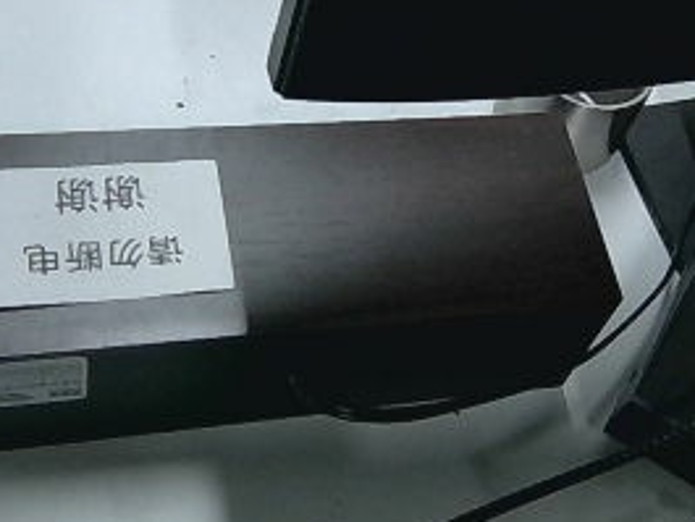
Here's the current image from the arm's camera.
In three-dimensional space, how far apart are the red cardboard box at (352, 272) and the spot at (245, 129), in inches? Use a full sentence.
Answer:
I can't answer that: there isn't a red cardboard box in the photo.
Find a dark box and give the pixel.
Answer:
(253, 279)
